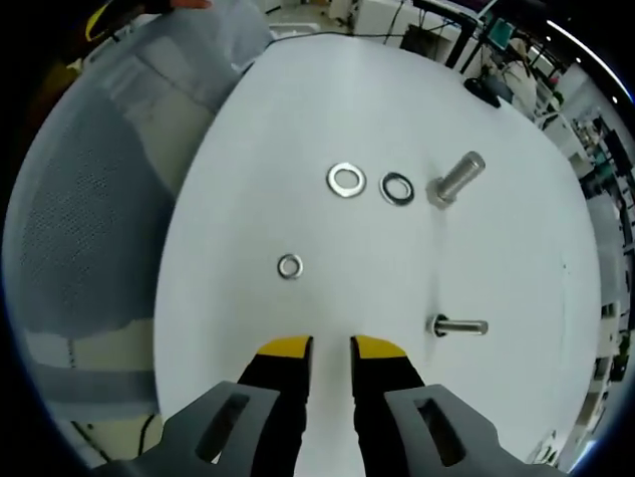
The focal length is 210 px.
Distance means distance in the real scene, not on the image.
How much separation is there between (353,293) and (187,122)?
0.380 metres

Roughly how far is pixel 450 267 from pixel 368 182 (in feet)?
0.362

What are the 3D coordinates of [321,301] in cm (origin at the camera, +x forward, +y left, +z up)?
(15.2, -0.3, -4.7)

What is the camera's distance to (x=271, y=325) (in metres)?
0.145

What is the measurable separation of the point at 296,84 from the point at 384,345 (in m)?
0.300

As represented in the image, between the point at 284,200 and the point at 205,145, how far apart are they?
0.388ft

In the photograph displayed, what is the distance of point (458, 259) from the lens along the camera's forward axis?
0.169 m

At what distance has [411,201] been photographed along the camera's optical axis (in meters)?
0.183

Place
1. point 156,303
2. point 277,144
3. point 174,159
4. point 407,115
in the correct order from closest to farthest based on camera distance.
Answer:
point 156,303, point 277,144, point 407,115, point 174,159

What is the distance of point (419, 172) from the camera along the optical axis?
0.195 meters

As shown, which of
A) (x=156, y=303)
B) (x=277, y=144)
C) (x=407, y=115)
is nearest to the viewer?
(x=156, y=303)

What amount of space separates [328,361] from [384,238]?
0.352 ft

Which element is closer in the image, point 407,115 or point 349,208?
point 349,208

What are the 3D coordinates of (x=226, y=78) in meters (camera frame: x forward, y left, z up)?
(0.223, 0.135, 0.232)

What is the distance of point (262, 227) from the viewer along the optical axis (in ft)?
0.548

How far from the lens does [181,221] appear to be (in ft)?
0.540

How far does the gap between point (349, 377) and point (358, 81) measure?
350mm

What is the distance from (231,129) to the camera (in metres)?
0.200

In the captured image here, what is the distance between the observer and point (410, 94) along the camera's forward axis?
0.801ft

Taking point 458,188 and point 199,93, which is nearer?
point 458,188

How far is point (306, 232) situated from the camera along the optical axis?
0.551 ft

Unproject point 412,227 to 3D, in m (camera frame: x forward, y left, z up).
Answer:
(0.175, -0.084, 0.010)

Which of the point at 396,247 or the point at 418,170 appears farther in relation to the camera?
the point at 418,170
